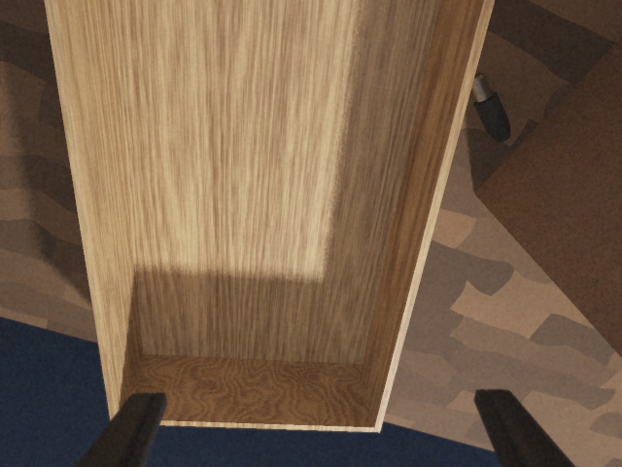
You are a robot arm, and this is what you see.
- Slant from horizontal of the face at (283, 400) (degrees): 90
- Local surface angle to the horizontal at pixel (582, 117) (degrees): 90
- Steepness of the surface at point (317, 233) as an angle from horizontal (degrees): 0
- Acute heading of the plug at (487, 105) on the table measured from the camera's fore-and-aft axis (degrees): 29
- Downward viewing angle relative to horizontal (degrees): 61
